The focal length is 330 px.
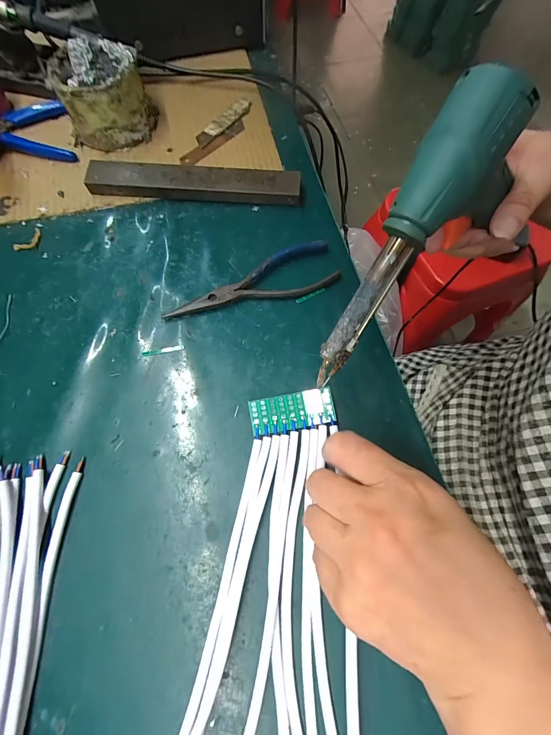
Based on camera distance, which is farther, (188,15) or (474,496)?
(188,15)

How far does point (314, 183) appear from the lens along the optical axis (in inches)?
13.48

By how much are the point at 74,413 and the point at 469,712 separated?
0.948ft

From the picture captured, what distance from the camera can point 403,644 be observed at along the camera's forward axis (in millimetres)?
145

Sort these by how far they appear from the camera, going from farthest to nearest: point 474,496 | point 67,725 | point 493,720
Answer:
point 474,496 → point 67,725 → point 493,720

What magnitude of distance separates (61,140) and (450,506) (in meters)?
0.498

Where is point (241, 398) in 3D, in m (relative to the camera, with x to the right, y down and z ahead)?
(-0.027, 0.024, 0.264)

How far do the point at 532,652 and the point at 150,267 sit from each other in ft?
1.159

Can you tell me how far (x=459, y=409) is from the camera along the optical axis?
298 millimetres

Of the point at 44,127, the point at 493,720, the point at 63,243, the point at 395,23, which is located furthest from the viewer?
the point at 395,23

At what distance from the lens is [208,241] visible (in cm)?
32.1

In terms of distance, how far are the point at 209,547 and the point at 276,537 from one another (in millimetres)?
47

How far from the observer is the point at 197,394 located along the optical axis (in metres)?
0.266

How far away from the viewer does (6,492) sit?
0.229 meters

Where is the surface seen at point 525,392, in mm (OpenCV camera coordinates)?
(168, 17, 224)

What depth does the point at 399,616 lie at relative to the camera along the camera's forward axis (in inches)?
5.74

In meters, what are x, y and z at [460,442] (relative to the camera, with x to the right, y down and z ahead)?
(0.157, 0.064, 0.283)

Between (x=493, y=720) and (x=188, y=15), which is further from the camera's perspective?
(x=188, y=15)

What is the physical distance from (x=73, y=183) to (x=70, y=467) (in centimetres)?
28.7

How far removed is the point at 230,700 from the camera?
197 mm

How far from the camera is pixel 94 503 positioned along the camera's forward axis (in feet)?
0.777

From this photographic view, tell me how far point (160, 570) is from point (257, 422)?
11.6cm

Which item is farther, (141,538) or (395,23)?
(395,23)
